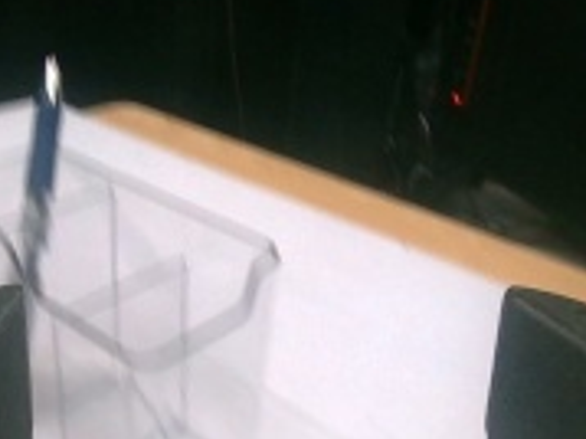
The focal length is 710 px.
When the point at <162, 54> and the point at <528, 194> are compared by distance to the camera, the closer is the point at <162, 54>.
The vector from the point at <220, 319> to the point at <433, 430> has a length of 0.14 meters.
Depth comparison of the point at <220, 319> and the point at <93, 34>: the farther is the point at <93, 34>.
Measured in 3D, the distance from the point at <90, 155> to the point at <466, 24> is 1.78 meters.
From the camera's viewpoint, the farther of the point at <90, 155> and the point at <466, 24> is the point at <466, 24>.
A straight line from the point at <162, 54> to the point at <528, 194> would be 1.22 meters long.
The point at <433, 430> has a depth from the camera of 0.31 meters.
